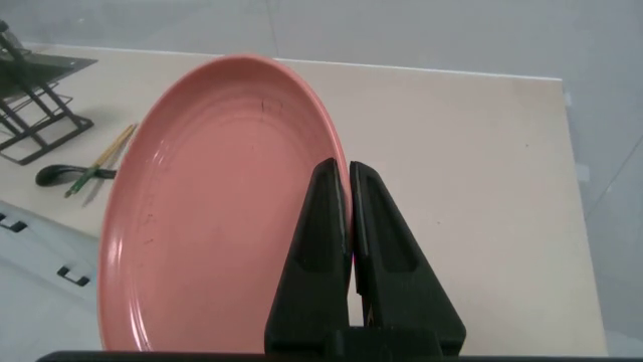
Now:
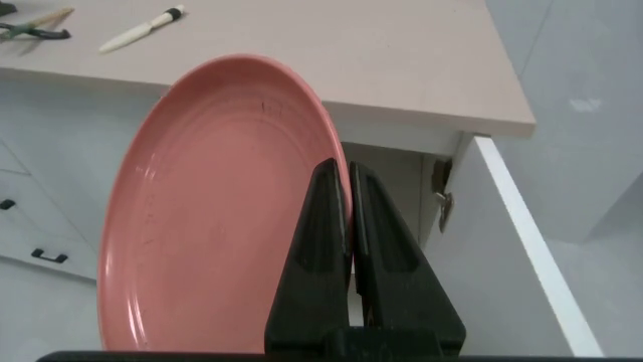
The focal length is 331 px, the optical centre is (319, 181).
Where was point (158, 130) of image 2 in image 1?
moved
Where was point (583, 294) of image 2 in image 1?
out of view
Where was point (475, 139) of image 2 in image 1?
out of view
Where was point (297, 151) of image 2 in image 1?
moved
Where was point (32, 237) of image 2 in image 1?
hidden
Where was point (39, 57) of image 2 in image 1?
[99, 215]
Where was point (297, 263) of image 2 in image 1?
on the gripper
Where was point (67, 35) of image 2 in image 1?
hidden
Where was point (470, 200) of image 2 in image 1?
out of view
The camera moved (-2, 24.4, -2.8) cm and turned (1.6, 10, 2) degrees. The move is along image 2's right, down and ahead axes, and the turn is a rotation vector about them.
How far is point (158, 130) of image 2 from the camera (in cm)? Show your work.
Same point in image 1: it moved, so can't triangulate
Depth ≈ 18.5 cm
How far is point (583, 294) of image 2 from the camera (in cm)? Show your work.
Same point in image 1: out of view, so can't triangulate
Depth ≈ 100.2 cm
